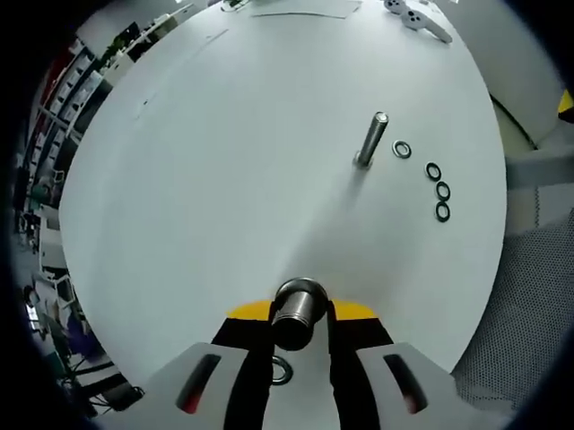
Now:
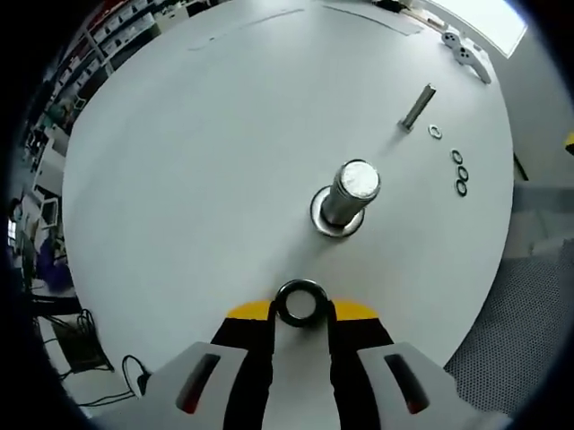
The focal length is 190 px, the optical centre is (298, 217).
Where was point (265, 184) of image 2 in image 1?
[237, 277]
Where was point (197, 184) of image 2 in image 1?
[184, 284]
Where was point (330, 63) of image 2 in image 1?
[266, 97]
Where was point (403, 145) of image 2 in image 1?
[366, 184]
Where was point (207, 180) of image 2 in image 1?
[190, 281]
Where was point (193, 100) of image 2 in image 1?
[149, 191]
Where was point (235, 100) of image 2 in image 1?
[184, 186]
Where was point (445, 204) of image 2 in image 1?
[424, 237]
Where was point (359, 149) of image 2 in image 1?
[316, 213]
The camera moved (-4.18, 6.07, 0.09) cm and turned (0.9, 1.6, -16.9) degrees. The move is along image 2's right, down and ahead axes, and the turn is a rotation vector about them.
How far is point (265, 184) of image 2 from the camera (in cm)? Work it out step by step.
Same point in image 1: (237, 277)
Lens distortion: small
With the camera's turn undone = (237, 277) rotated by (-0.9, -1.6, 16.9) degrees = (215, 259)
Shift in y = 259 - 184 = 75 px
Pixels from centre = 259 - 217 = 42 px
Depth = (focal length · move down - pixels from centre · move ahead) / shift = (190 · 6.07 - 42 · 0.09) / 75 = (1153.3 - 3.78) / 75 = 1149.52 / 75 = 15.3 cm
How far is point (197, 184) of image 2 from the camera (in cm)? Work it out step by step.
Same point in image 1: (184, 284)
Lens distortion: too large to triangulate
Depth by eye ≈ 14.5 cm
